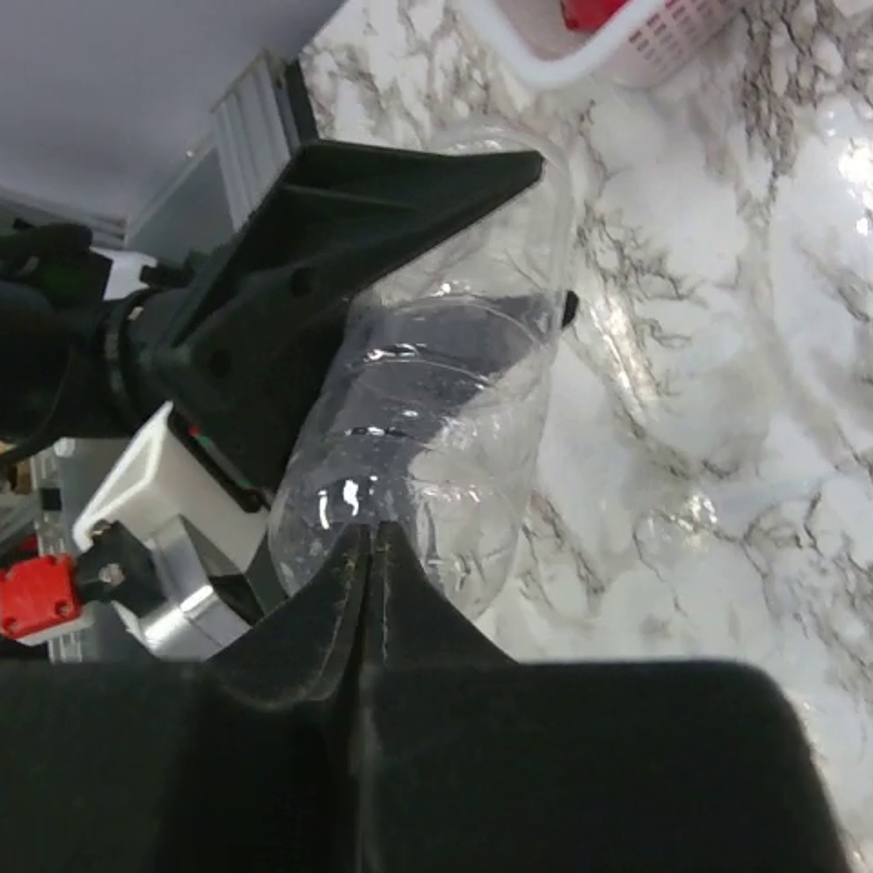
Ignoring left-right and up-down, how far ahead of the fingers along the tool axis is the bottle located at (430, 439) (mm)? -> 36 mm
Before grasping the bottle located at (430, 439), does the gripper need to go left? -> nope
